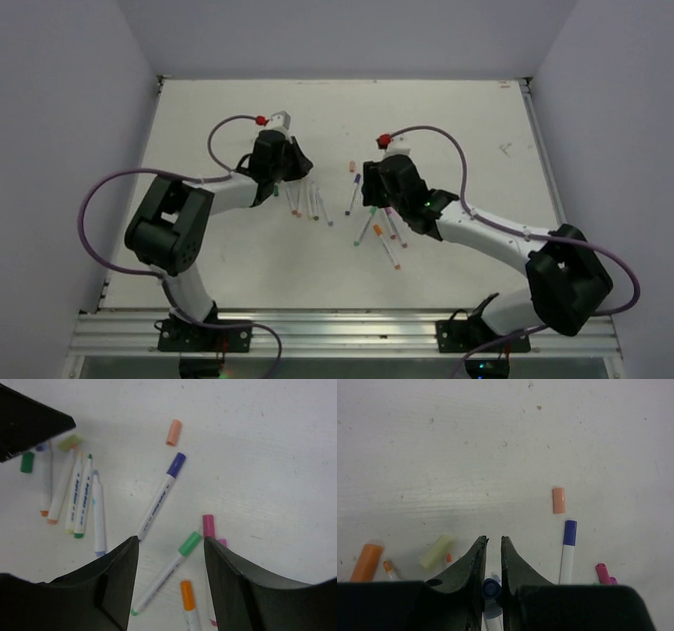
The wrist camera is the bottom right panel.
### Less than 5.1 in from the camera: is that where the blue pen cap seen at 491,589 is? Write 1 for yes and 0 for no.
1

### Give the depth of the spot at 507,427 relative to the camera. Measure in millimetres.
219 mm from the camera.

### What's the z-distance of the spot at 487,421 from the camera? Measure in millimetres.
Estimated at 208 mm.

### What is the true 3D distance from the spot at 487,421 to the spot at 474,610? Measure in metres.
They're about 0.18 m apart.

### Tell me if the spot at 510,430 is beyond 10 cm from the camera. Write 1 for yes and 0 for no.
1

